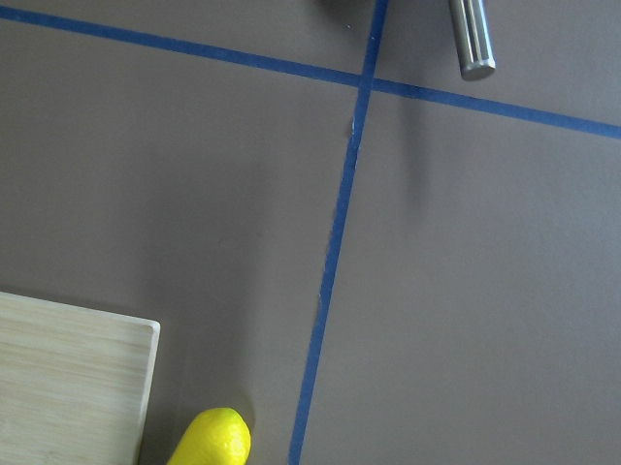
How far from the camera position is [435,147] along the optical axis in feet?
1.211

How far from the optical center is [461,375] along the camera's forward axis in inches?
14.64

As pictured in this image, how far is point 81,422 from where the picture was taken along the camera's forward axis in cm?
36.2

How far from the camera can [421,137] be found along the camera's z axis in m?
0.369

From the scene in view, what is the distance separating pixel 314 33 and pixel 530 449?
1.275 ft

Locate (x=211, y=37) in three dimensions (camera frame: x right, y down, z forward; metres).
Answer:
(-0.082, -0.159, 0.367)

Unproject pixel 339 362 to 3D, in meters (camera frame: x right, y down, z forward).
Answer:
(0.023, 0.109, 0.371)

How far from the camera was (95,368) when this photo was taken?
0.361m

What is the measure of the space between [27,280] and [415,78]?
35.9 cm

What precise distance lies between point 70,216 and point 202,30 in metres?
0.187

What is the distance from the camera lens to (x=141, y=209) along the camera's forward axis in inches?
14.51

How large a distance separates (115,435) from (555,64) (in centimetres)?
47.0

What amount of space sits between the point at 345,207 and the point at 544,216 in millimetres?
165

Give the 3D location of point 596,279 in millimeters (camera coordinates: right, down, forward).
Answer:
(237, 40, 372)

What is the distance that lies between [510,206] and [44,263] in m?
0.387

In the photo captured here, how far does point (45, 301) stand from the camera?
364 millimetres

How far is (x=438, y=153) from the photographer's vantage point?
0.369m

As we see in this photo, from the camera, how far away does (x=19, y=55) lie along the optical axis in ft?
1.202
